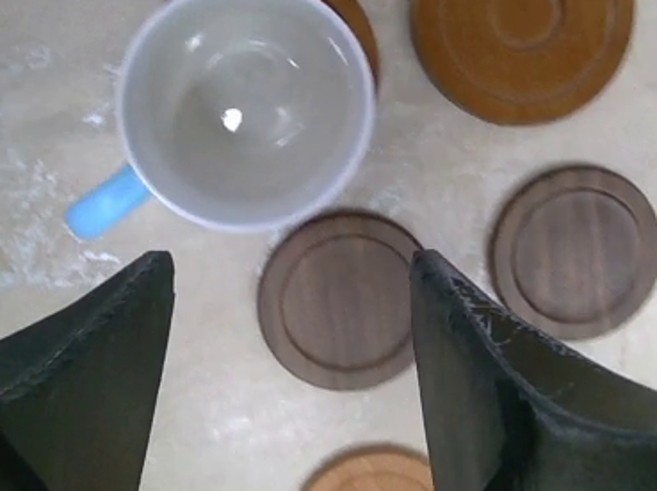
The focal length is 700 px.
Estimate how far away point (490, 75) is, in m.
0.334
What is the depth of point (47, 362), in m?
0.085
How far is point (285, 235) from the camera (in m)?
0.341
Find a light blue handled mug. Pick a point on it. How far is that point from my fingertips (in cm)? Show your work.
Where the fingertips would meet: at (290, 266), depth ≈ 14.8 cm
Light blue handled mug: at (246, 100), depth ≈ 32.8 cm
Forward = object depth - fingertip depth = 32.8 - 14.8 = 18.0 cm
Right of the fingertips ≈ -3.1 cm
Down from the fingertips ≈ -4.8 cm
Total distance = √(forward² + right² + down²) = √(18.0² + (-3.1)² + (-4.8)²) = 18.9 cm
